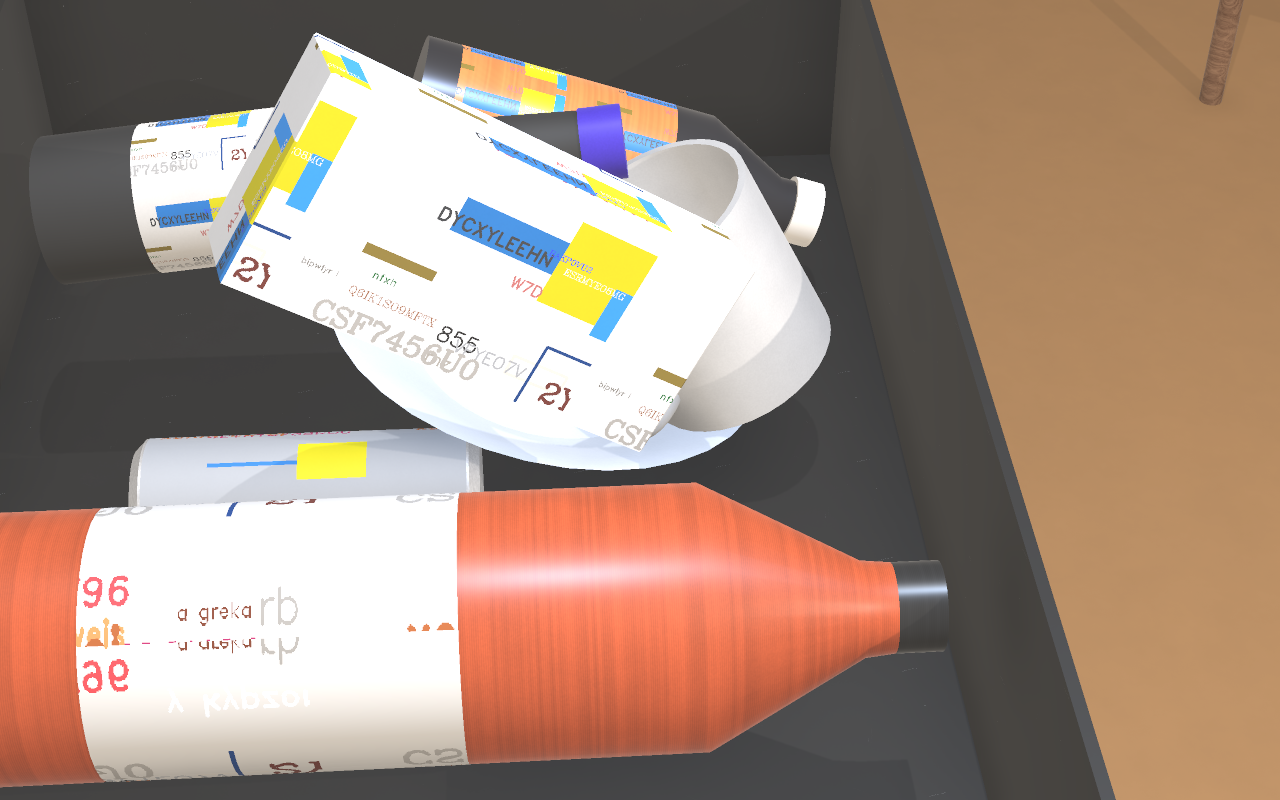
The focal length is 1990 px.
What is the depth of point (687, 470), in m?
0.840
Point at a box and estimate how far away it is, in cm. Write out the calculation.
Position in the image: (473, 248)
Opposite edges: (252, 149), (696, 363)
Apparent span = sqrt((696 - 252)^2 + (363 - 149)^2) = 493 px
Real span: about 17.3 cm
Depth = focal length * real span / apparent span = 1990 * 17.3 / 493 = 69.8 cm
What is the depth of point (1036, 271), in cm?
221.9
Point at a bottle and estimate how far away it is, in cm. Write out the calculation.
Position in the image: (423, 630)
Opposite edges: (465, 493), (477, 763)
Apparent span = sqrt((477 - 465)^2 + (763 - 493)^2) = 270 px
Real span: about 8.6 cm
Depth = focal length * real span / apparent span = 1990 * 8.6 / 270 = 63.4 cm
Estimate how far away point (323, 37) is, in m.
0.658
